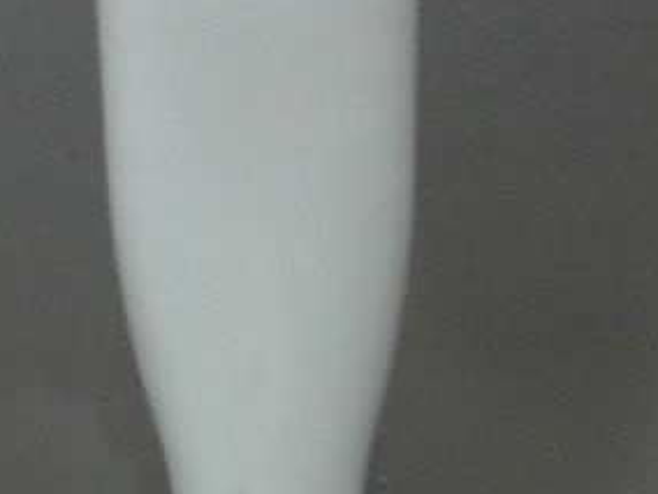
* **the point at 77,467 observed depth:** 227 millimeters
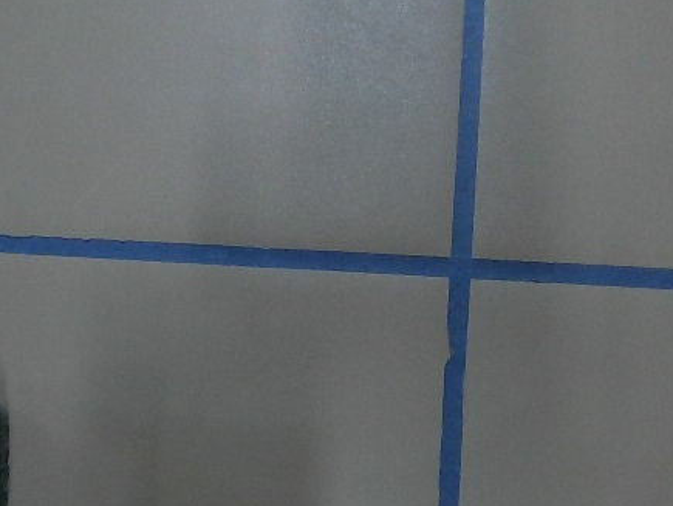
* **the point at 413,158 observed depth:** 358 millimeters
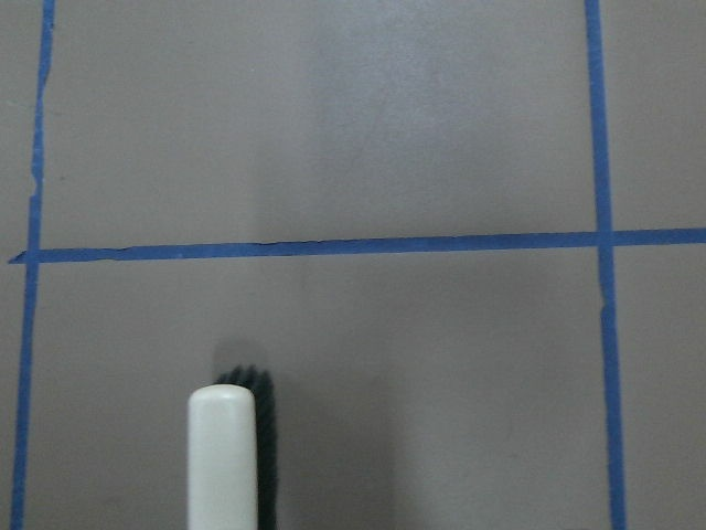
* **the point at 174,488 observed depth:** 347 millimeters
